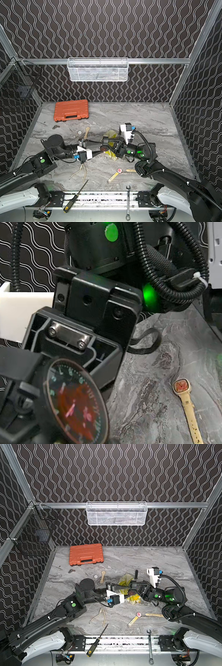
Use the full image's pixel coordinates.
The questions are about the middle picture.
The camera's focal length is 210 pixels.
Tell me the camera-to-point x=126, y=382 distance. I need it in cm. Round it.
roughly 56cm
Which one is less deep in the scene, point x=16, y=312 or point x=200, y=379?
point x=16, y=312
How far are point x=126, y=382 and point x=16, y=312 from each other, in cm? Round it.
roughly 45cm
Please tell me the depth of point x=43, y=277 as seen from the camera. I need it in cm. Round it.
roughly 65cm
